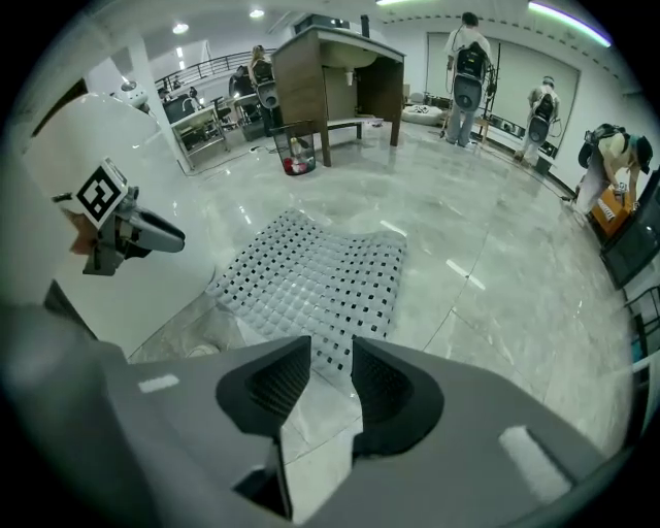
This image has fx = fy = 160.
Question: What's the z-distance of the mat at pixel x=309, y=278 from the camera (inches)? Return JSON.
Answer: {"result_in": 14.8}

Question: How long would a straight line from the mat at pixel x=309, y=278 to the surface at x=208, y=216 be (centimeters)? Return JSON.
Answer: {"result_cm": 69.7}

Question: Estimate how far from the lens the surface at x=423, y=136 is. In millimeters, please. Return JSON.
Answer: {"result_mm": 1445}

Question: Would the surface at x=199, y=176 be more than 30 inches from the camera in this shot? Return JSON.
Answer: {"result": true}

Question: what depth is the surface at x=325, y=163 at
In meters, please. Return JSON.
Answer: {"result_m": 0.827}

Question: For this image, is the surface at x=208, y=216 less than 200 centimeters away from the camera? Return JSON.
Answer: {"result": true}

